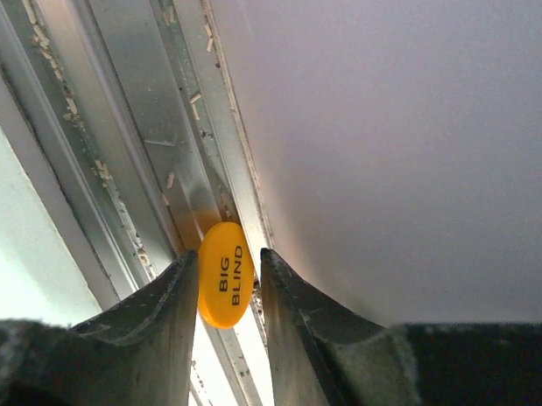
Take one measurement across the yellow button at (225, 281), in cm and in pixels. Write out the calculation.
Real size ~ 4.6 cm
Edges: (225, 327), (227, 222)
Size in the image = sqrt((227 - 225)**2 + (327 - 222)**2) = 105 px
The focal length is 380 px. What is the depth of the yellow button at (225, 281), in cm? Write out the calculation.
Distance from the camera = focal length * real size / size in the image = 380 * 4.6 / 105 = 16.6 cm
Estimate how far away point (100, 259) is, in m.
0.140
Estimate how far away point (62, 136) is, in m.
0.122
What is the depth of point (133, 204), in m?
0.139
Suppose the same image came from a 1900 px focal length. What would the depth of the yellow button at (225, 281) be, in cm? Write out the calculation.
Distance from the camera = focal length * real size / size in the image = 1900 * 4.6 / 105 = 83.2 cm
